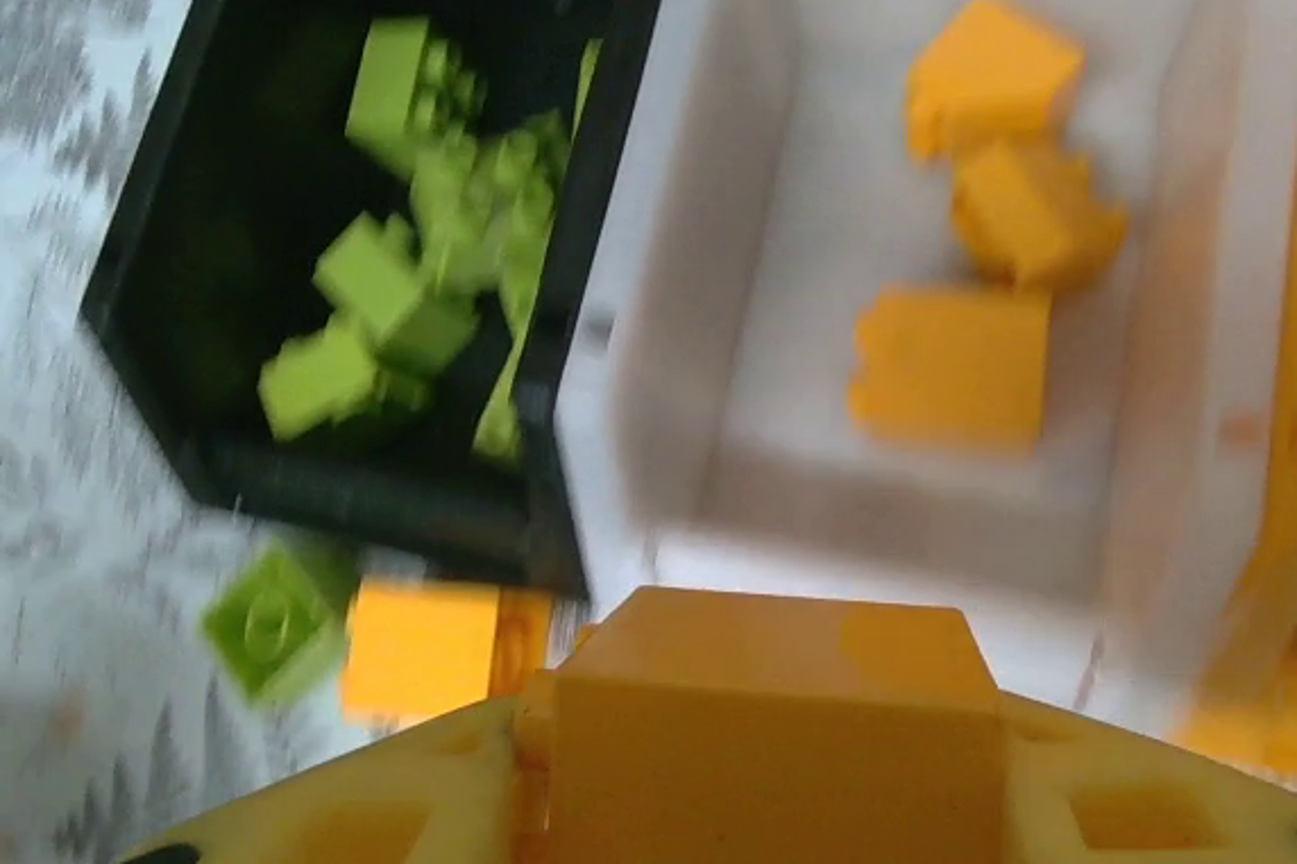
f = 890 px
[INFO] deeper of the orange-yellow lego @ [1001, 73] and the white container: the white container
[INFO] width (the orange-yellow lego @ [1001, 73]): 0.035 meters
[INFO] point-to-point distance the orange-yellow lego @ [1001, 73]–the white container @ [767, 207]: 0.071 meters
